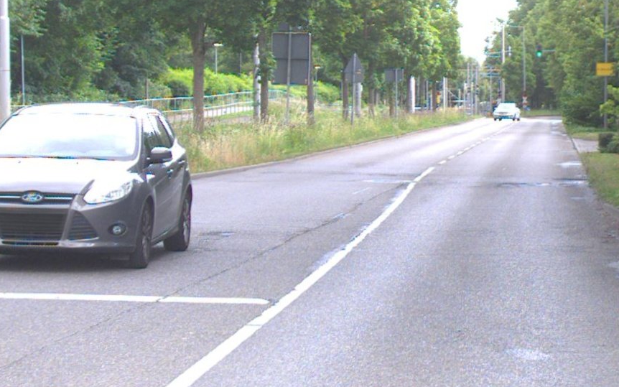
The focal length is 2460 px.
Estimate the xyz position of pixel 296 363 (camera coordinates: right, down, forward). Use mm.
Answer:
(-76, 1005, 14675)

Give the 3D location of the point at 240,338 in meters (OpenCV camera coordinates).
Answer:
(-0.46, 0.94, 16.21)

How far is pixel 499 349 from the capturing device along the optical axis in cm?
1575

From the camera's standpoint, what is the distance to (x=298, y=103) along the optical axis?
248 feet

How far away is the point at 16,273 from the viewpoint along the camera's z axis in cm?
2188

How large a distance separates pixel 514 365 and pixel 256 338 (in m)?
2.21

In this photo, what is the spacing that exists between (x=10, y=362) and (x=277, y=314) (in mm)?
3886

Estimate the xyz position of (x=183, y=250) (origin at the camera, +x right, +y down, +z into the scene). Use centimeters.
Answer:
(-126, 57, 2458)

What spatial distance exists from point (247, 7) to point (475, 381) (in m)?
43.6

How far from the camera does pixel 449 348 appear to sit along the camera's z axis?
15.7 meters

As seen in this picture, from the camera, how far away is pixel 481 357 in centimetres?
1511

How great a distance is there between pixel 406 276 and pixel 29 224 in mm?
3465

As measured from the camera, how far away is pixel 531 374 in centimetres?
1424

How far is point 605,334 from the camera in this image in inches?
661

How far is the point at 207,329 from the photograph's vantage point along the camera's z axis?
16652mm

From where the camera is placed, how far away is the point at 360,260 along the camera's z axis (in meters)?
24.4
